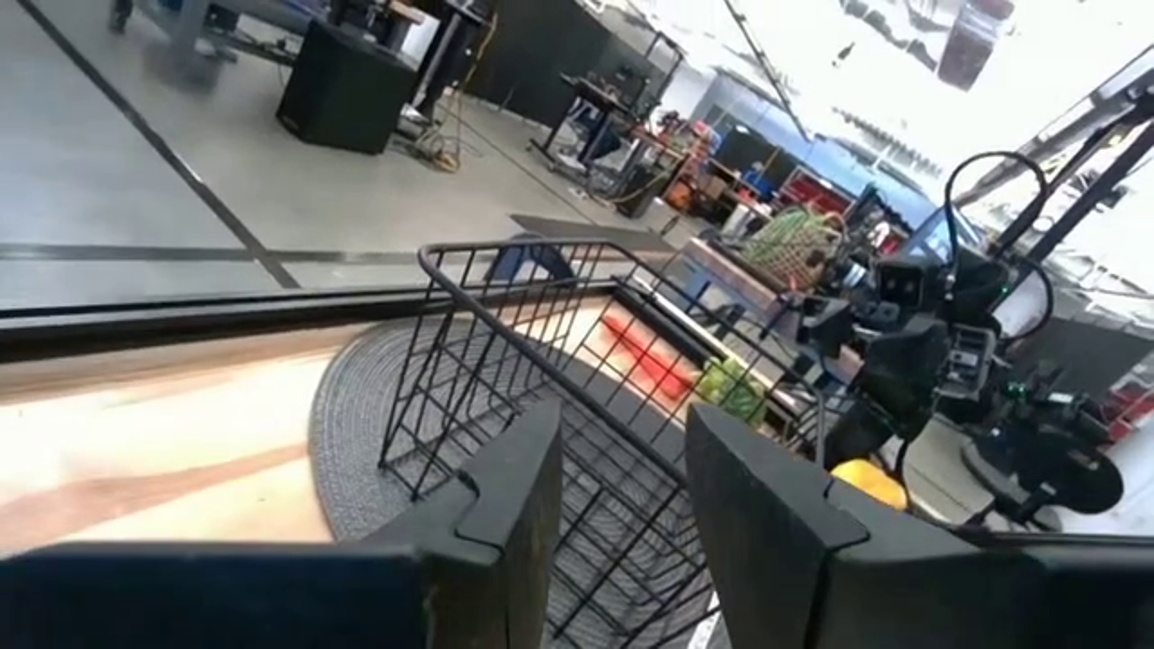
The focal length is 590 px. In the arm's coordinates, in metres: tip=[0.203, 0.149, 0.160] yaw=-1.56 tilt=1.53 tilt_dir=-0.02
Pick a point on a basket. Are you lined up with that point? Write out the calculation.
Basket: at (543, 363)
Where the gripper would land if lowered vertically: below the picture
Error right in the picture ≈ 0.001 m
Error up in the picture ≈ 0.122 m
Picture right, in the arm's axes = (cos(yaw), sin(yaw)) = (cos(-1.56), sin(-1.56)) = (0.011, -1.000)
Picture up, in the arm's axes = (-sin(yaw), cos(yaw)) = (1.000, 0.011)
Move = error right × picture right + error up × picture up = 0.001 × (0.011, -1.000) + 0.122 × (1.000, 0.011) = (0.122, 0.000) m
Target = tip + move = (0.203, 0.149) + (0.122, 0.000) = (0.325, 0.149) m
Length of the move = √(0.122² + 0.000²) = 0.122 m
Lined up (within 0.02 m)? 0.122 ≥ 0.02, so no
